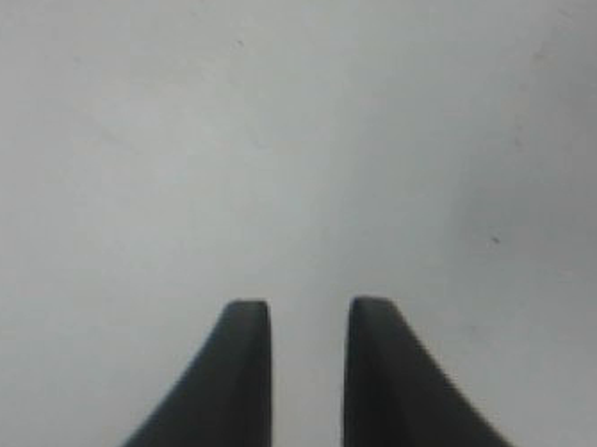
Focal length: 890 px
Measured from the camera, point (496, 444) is 3 inches away.
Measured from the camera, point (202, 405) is 4 inches away.
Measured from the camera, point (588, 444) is 9 inches away.
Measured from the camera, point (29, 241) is 10 inches away.
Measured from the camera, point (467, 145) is 9 inches away.
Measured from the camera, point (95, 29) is 9 inches away.
